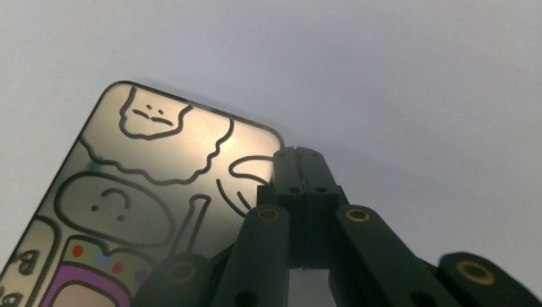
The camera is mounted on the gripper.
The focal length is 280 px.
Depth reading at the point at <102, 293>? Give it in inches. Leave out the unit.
3.6

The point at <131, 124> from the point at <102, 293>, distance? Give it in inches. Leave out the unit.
2.3

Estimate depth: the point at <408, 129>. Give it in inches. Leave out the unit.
4.5

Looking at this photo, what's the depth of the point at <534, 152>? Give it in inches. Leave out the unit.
4.4

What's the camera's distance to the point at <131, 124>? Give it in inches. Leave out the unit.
4.2

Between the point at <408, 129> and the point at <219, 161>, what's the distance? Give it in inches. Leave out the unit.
3.1

